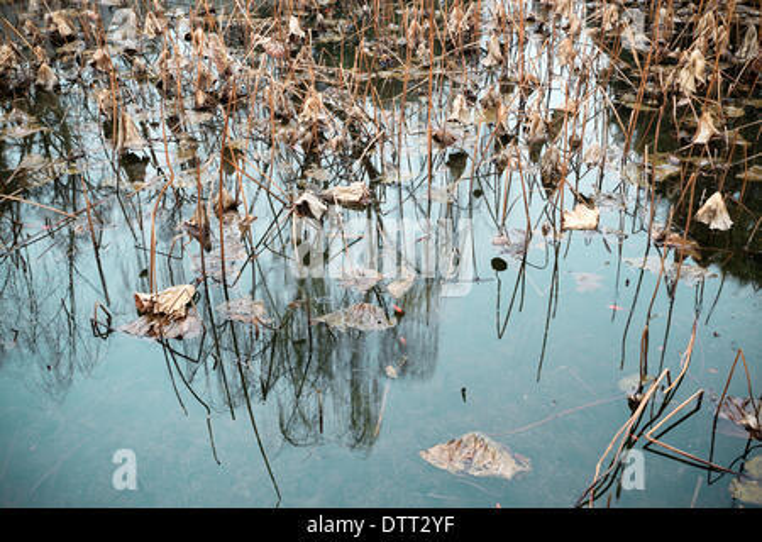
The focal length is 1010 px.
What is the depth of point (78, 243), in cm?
403.7
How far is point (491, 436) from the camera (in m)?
3.04
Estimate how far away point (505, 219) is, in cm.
411.3
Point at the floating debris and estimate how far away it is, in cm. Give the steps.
Pixel: (476, 458)
Edges: (422, 451), (530, 463)
Size in the image = √((530 − 422)² + (463 − 451)²) = 109 px
Actual size ≈ 32.0 cm
Depth = focal length × actual size ÷ size in the image = 1010 × 32.0 ÷ 109 = 296.5 cm
